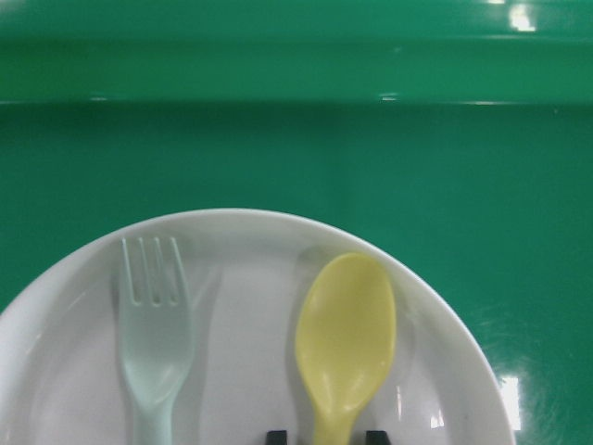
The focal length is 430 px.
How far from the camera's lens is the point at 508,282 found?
160mm

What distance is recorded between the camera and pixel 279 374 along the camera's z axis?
0.513ft

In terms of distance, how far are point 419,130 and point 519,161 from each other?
40 millimetres

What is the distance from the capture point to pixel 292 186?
15.9cm

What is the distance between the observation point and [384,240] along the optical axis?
16.1 centimetres

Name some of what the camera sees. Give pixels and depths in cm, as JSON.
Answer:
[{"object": "pale grey-green fork", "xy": [152, 343], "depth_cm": 15.3}, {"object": "yellow spoon", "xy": [346, 334], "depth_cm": 14.8}, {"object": "white plate", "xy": [241, 277], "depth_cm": 15.7}]

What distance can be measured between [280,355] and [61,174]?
104 mm

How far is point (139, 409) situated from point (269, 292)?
6.1 cm

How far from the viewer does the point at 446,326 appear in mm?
150

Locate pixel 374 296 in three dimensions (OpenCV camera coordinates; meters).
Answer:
(0.027, 0.025, 0.148)

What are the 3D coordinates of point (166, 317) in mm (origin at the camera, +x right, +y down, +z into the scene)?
(-46, 33, 153)

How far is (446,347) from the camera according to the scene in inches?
5.96

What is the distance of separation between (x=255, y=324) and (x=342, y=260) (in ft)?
0.131

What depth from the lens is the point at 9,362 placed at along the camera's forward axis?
14.6 cm

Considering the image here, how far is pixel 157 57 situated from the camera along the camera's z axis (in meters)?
0.157
